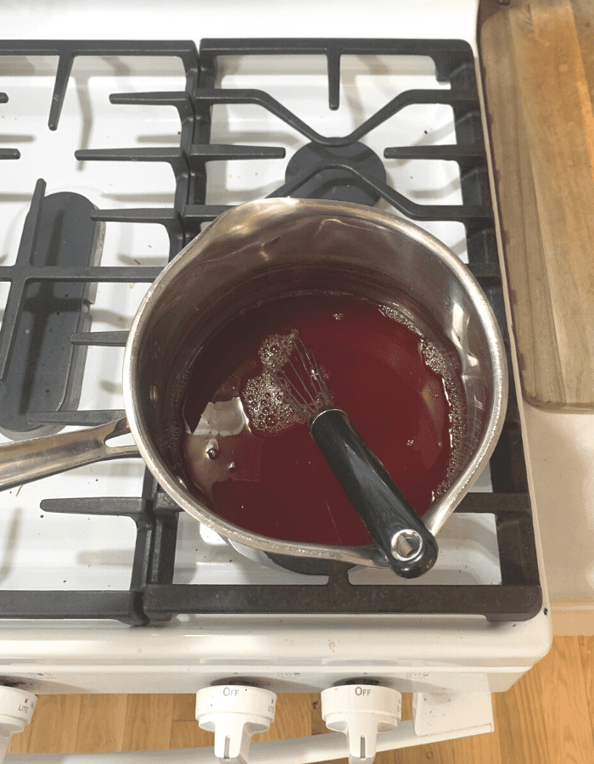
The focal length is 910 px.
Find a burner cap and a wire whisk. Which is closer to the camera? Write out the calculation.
Burner cap: pixel (336, 176), depth ≈ 70.6 cm
Wire whisk: pixel (353, 463), depth ≈ 49.9 cm
Compare the depths: 49.9 < 70.6
Closer: wire whisk
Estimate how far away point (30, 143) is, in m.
0.745
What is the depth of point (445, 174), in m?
0.723
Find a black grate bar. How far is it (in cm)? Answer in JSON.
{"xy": [344, 601], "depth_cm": 55.8}
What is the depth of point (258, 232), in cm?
57.3
